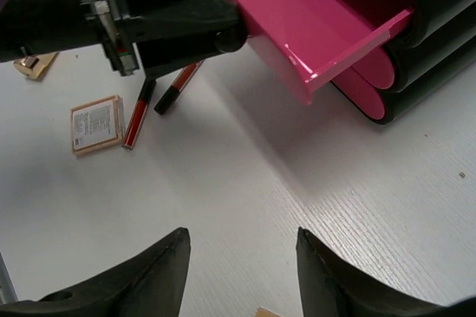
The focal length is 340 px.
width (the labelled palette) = 0.074 meters
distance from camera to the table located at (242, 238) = 0.368 meters
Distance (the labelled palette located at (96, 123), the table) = 0.248 meters
